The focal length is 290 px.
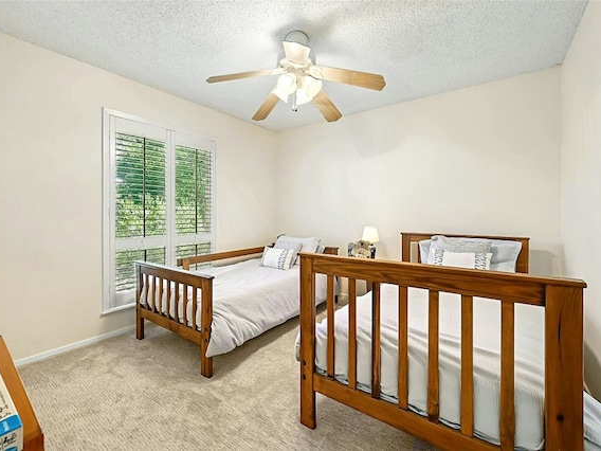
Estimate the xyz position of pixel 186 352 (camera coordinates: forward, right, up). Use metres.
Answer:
(2.43, -0.98, -1.09)

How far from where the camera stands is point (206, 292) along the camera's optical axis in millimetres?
2072

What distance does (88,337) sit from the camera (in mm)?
2584

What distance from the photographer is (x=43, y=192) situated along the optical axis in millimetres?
2306

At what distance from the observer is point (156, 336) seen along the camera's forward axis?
2.75 metres

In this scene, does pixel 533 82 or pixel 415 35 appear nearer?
pixel 415 35

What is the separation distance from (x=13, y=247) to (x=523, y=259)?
432 centimetres

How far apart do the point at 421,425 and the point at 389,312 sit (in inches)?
24.8

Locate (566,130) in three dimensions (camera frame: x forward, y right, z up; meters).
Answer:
(2.53, 2.30, 0.82)

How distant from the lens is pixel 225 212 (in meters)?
3.84

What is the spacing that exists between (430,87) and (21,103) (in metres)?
3.71

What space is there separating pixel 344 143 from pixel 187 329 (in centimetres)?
299

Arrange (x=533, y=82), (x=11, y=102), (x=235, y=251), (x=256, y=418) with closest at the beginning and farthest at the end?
(x=256, y=418), (x=11, y=102), (x=533, y=82), (x=235, y=251)

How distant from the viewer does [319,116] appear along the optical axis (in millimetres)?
3924

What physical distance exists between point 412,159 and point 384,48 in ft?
4.75

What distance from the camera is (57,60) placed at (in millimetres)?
2362

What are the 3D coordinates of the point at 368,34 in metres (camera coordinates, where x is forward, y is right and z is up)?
(2.14, 0.50, 1.42)

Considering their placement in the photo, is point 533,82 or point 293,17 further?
point 533,82

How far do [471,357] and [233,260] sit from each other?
10.7ft

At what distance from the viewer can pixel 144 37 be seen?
2.16 meters

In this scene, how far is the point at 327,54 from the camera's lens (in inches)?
94.0

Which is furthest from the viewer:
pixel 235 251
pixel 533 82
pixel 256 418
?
pixel 235 251

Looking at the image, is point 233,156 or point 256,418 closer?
point 256,418
